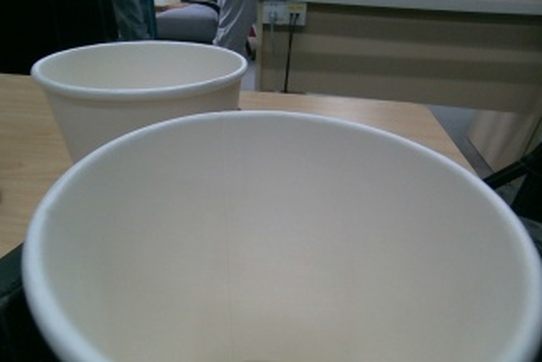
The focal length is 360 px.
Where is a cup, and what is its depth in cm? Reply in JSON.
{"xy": [305, 263], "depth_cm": 10.9}
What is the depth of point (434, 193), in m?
0.081
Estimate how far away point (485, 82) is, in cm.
147.6
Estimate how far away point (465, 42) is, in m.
1.409
